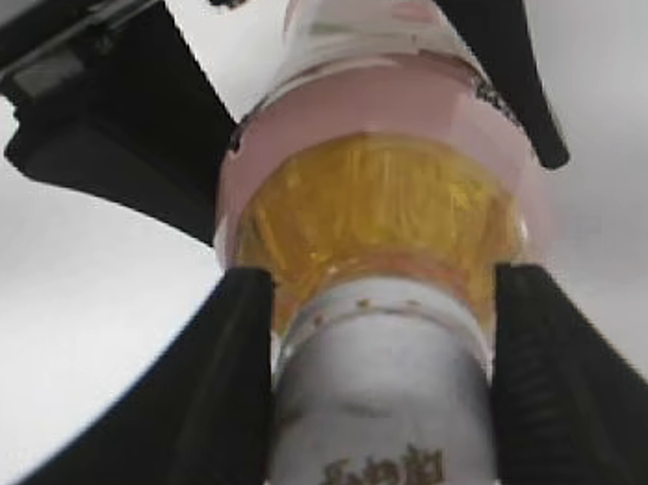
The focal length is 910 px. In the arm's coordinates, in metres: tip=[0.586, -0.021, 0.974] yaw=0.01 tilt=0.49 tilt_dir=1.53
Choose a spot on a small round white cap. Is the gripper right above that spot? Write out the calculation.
Small round white cap: pixel (377, 432)
Where the gripper would land: (386, 337)
Offset right in the picture ≈ -0.002 m
Offset up in the picture ≈ -0.007 m
Picture right, in the arm's axes = (cos(yaw), sin(yaw)) = (cos(0.01), sin(0.01)) = (1.000, 0.010)
Picture up, in the arm's axes = (-sin(yaw), cos(yaw)) = (-0.010, 1.000)
Move = offset right × picture right + offset up × picture up = -0.002 × (1.000, 0.010) + (-0.007) × (-0.010, 1.000) = (-0.002, -0.007) m
Goal = tip + move = (0.586, -0.021) + (-0.002, -0.007) = (0.584, -0.028) m
Distance to move = √((-0.002)² + (-0.007)²) = 0.007 m
Lined up (within 0.02 m)? 0.007 < 0.02, so yes
